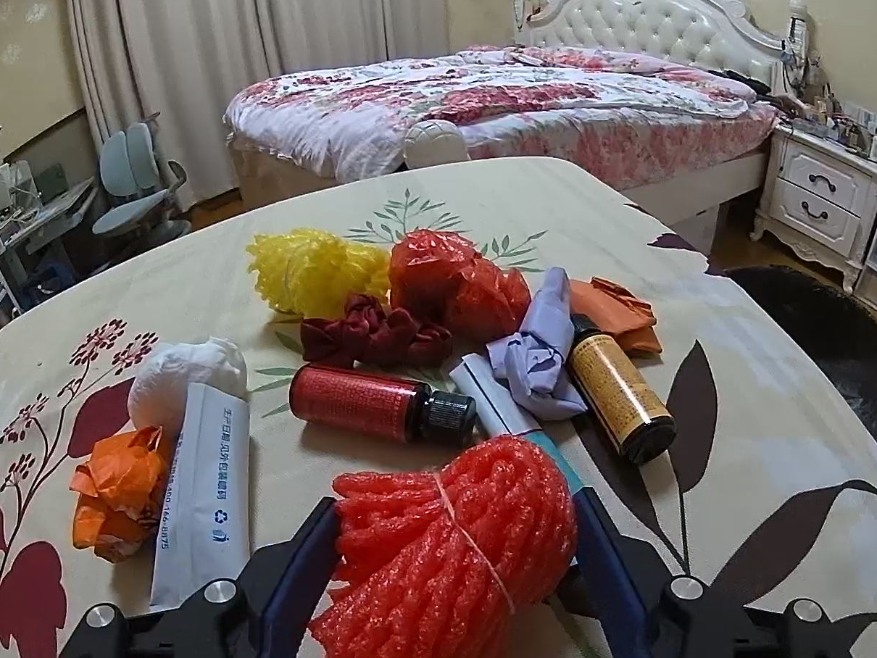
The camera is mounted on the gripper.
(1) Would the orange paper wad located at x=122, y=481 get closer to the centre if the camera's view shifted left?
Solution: Yes.
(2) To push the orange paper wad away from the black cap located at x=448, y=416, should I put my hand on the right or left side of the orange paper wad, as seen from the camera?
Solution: Right.
